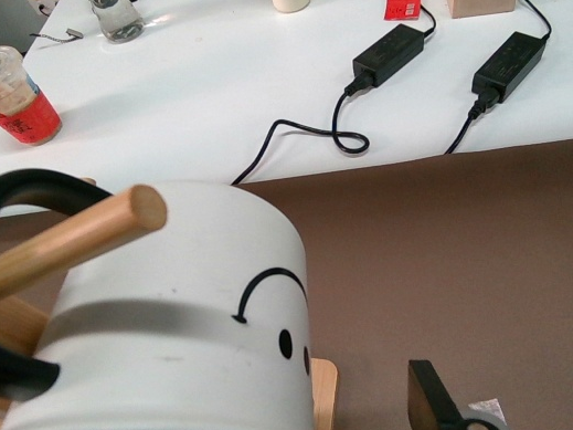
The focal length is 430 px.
which nearer the drink cup at (9,96) vs the spot at (560,349):
the spot at (560,349)
3D dist the spot at (457,13) to the drink cup at (9,96):
0.669 m
the spot at (144,29)–the spot at (221,25) distance:
0.160 m
dist the spot at (364,285) to the spot at (388,62):
0.329 m
est. distance the spot at (352,32) to the spot at (560,349):
0.540 m
depth order the spot at (144,29) vs the spot at (457,13) - farther:
the spot at (144,29)
